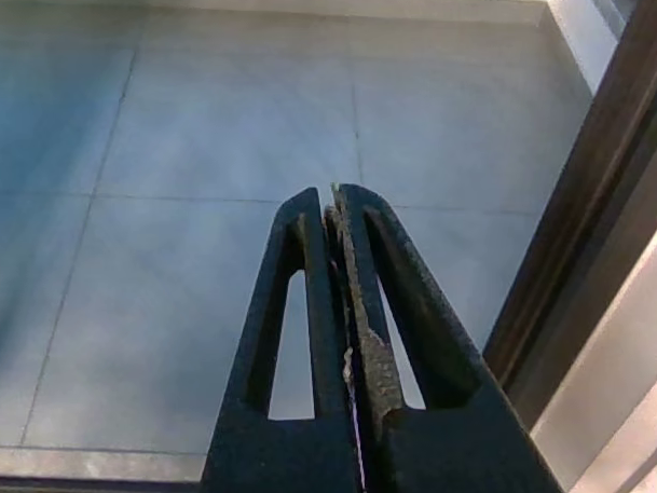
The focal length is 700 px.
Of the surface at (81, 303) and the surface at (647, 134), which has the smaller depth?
the surface at (647, 134)
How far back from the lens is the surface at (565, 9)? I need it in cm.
~197 cm
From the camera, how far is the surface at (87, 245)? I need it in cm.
~137 cm
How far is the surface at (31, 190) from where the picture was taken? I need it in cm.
~146 cm
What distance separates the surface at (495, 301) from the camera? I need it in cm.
~135 cm
